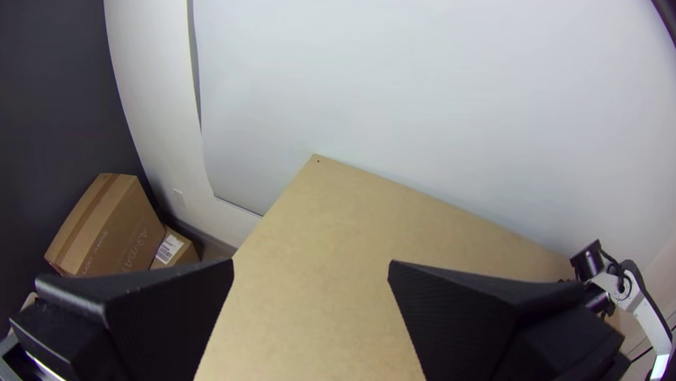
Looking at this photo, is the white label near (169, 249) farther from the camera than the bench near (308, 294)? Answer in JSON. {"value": true}
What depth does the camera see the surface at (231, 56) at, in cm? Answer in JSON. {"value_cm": 59.7}
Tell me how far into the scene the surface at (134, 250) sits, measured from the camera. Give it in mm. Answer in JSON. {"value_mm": 870}
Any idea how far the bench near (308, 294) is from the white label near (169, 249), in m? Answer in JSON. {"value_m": 1.072}
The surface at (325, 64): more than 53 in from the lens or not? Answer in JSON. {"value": false}
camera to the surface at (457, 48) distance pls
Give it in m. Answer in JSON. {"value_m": 0.430}
